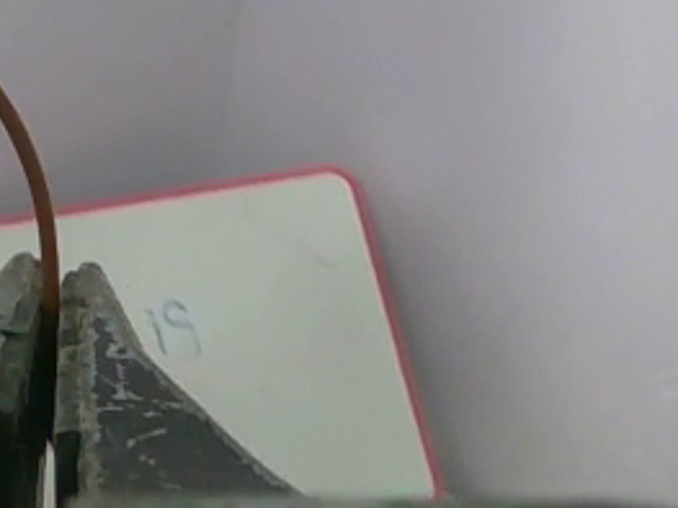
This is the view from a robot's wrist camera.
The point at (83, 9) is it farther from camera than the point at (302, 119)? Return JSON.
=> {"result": false}
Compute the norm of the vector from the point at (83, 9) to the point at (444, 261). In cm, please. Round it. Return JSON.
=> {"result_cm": 37}
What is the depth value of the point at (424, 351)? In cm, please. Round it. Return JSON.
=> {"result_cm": 104}
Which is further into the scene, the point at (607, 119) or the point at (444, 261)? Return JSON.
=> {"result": "point at (444, 261)"}
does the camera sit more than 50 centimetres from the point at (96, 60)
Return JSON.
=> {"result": true}
